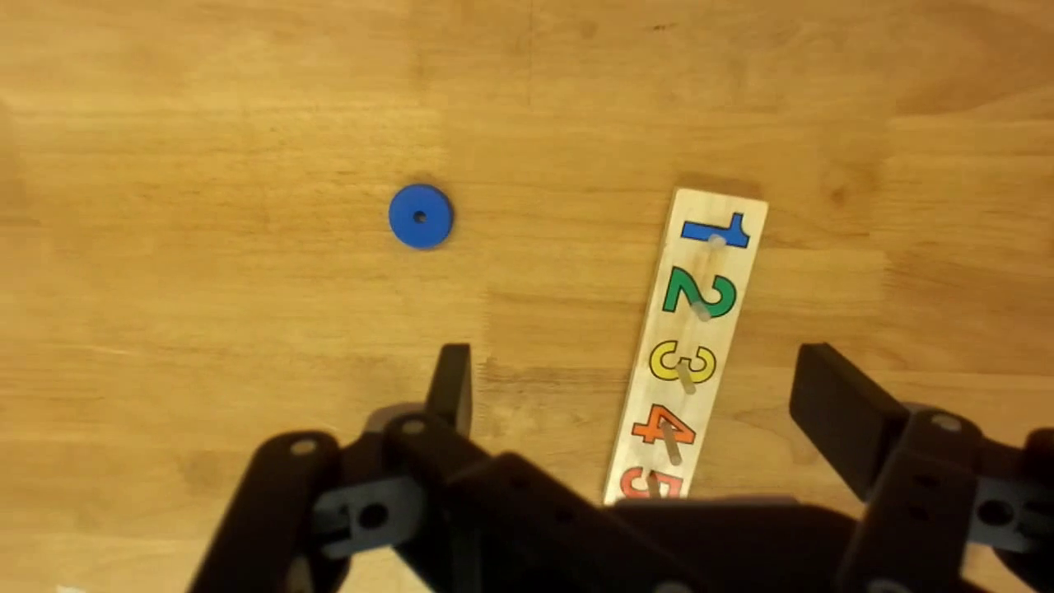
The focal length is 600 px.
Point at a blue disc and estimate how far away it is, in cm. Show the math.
Pixel: (418, 211)
Opposite edges: (420, 184), (420, 249)
Apparent size = 249 - 184 = 65 px
True size: about 3.9 cm
Depth = focal length * true size / apparent size = 600 * 3.9 / 65 = 36.0 cm
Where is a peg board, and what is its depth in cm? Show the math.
Pixel: (682, 338)
Opposite edges: (639, 341), (724, 362)
Apparent size = sqrt((724 - 639)^2 + (362 - 341)^2) = 88 px
True size: about 5.5 cm
Depth = focal length * true size / apparent size = 600 * 5.5 / 88 = 37.5 cm
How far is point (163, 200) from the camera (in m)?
0.38
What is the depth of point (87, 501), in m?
0.45
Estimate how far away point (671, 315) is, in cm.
37.2
